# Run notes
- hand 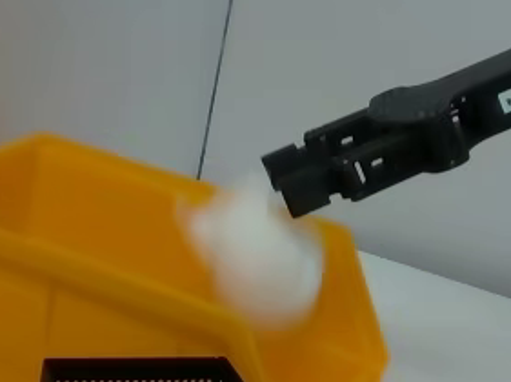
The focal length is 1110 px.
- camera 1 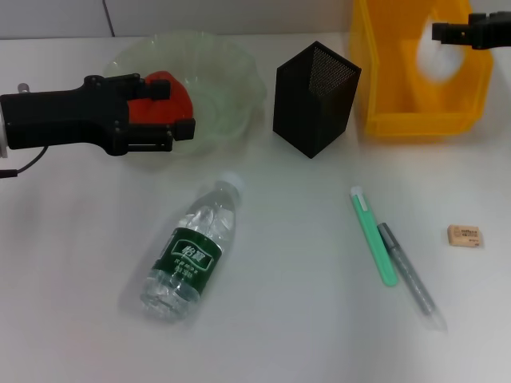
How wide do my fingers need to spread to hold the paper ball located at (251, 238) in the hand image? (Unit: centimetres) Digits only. 5.5
